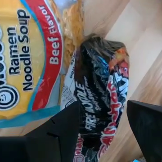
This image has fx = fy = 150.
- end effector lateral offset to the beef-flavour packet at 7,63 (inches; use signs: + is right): -3.0
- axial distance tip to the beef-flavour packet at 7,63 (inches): 0.8
